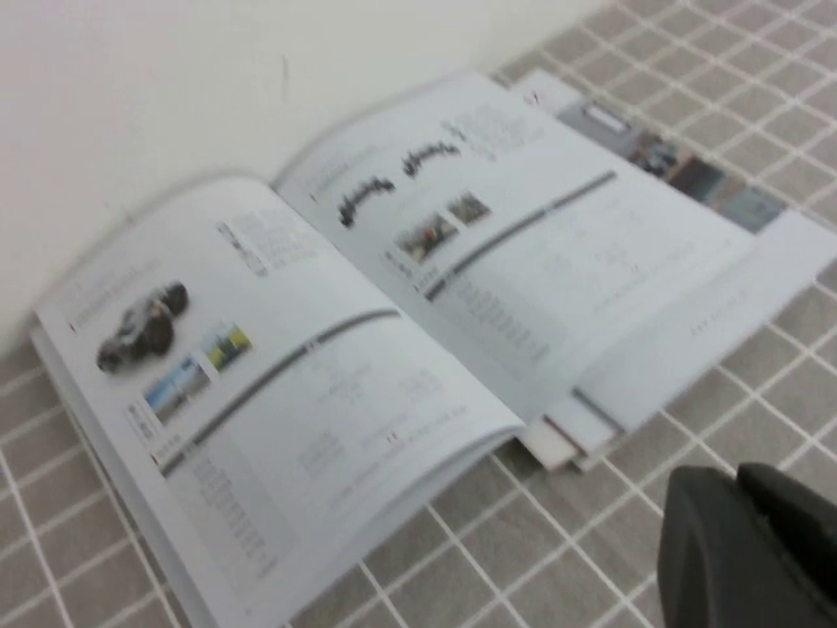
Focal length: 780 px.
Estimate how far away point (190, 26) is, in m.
0.508
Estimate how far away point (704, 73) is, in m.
0.648
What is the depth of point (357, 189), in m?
0.565
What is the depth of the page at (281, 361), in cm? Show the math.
Physical span: about 18.4 cm
Edges: (136, 482), (373, 286)
Span in the image = sqrt((373 - 136)^2 + (482 - 286)^2) = 308 px
Distance from the camera = focal length * physical span / span in the image = 780 * 18.4 / 308 = 46.6 cm
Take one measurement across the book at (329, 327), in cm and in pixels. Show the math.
Physical span: about 40.3 cm
Edges: (118, 488), (583, 136)
Span in the image = sqrt((583 - 118)^2 + (488 - 136)^2) = 583 px
